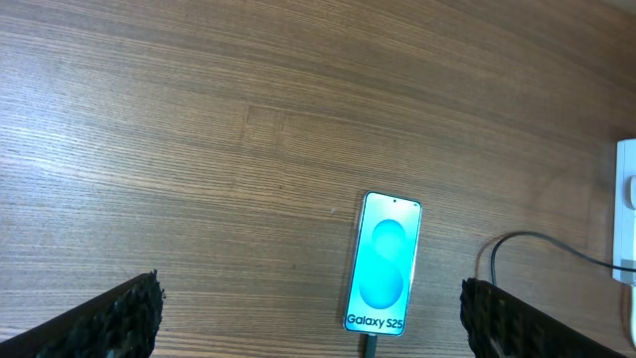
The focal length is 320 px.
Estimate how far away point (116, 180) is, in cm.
28.5
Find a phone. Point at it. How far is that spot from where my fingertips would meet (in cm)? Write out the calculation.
Where the fingertips would meet: pixel (315, 294), depth: about 9.5 cm
Phone: pixel (392, 213), depth: about 35.1 cm
Forward = object depth - fingertip depth = 35.1 - 9.5 = 25.6 cm
Right of the fingertips: about 8.1 cm
Down from the fingertips: about 0.2 cm
Distance = sqrt(forward^2 + right^2 + down^2) = sqrt(25.6^2 + 8.1^2 + 0.2^2) = 26.9 cm
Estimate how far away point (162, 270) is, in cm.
28.9
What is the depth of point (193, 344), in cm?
29.1
